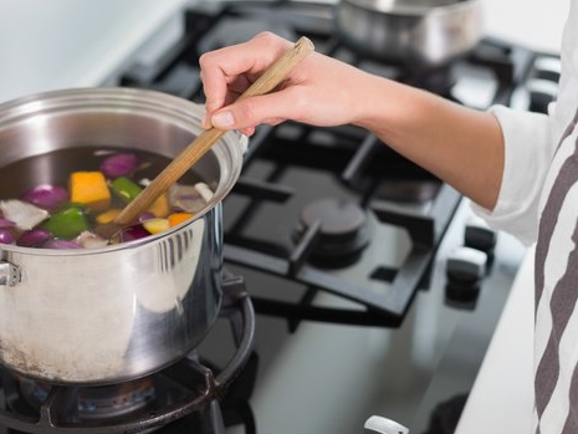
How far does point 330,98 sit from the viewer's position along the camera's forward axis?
38.4 inches

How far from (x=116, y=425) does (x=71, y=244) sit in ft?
0.53

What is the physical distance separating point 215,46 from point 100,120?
0.43 meters

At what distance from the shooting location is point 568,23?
98 cm

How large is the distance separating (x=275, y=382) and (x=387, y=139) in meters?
0.26

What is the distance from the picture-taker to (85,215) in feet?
3.25

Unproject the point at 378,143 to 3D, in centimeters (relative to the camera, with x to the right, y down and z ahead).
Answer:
(11, -9, 129)

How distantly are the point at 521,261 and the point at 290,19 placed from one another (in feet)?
1.81

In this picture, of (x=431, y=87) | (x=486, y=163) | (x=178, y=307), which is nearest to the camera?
(x=178, y=307)

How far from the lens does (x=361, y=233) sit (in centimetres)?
115

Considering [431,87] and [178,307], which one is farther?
[431,87]

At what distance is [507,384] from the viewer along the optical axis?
988 mm

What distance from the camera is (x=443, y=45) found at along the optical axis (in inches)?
52.2

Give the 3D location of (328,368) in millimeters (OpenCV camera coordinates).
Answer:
(37, 142, 1015)

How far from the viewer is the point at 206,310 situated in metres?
0.93

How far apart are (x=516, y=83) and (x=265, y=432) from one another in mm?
669

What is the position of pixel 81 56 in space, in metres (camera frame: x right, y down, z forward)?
(-0.27, -0.21, 1.43)

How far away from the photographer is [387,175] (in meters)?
1.27

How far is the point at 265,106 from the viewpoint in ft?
2.98

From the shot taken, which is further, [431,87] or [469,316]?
[431,87]

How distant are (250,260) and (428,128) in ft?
0.76

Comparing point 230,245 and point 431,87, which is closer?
point 230,245

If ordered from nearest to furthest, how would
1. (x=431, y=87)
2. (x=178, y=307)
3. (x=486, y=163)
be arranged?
(x=178, y=307)
(x=486, y=163)
(x=431, y=87)
